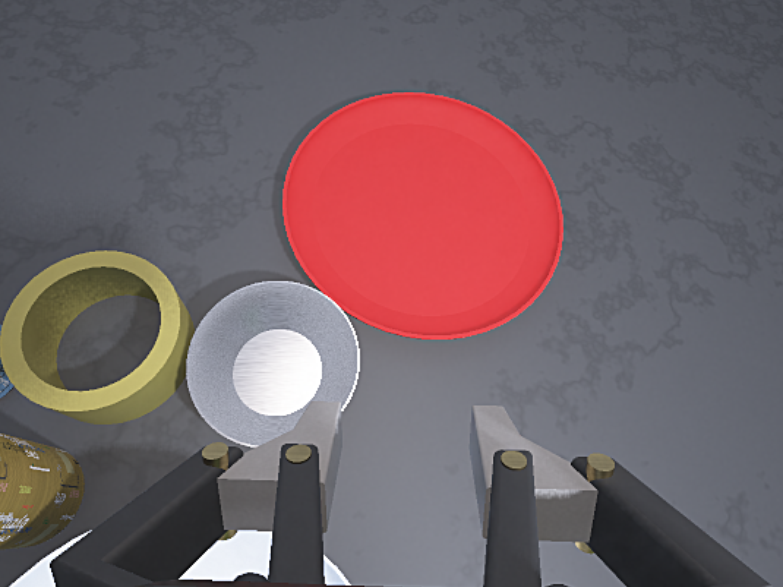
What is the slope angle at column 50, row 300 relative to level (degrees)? 90°
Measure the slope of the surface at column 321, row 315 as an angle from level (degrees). 54°
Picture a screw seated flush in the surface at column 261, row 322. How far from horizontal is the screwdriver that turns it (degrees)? 43°
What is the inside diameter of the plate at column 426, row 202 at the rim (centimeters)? 21.2 centimetres
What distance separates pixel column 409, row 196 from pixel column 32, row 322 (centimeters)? 26.9 centimetres
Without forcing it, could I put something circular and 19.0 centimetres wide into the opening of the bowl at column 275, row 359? No
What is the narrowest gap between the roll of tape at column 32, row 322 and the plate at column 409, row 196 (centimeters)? 8.1 centimetres
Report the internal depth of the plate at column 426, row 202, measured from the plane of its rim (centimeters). 1.5 centimetres
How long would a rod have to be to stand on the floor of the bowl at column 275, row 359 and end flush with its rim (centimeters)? 3.1 centimetres
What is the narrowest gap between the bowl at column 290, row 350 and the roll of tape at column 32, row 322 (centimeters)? 0.5 centimetres
